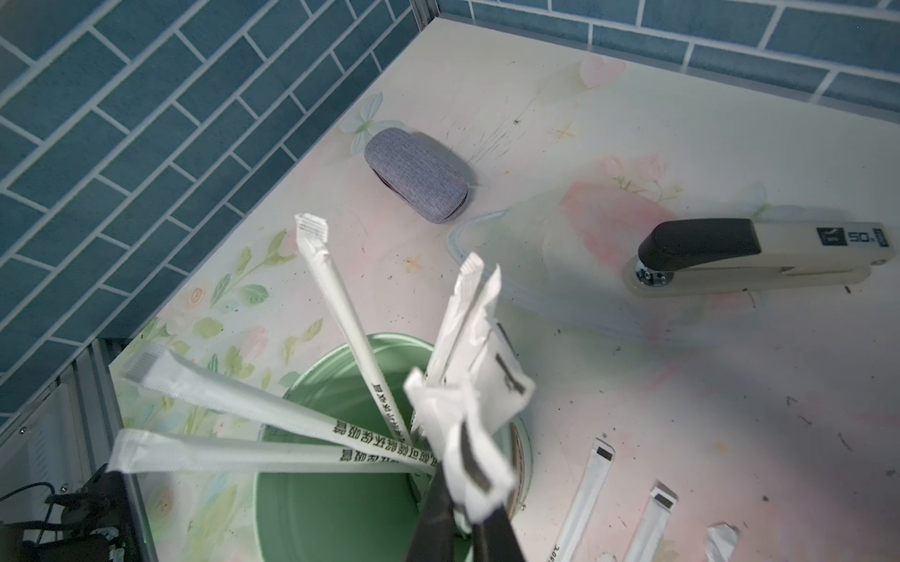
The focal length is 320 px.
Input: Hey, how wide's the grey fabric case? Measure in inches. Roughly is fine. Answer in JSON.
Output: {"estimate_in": 2}
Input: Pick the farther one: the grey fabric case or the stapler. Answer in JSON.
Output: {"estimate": "grey fabric case"}
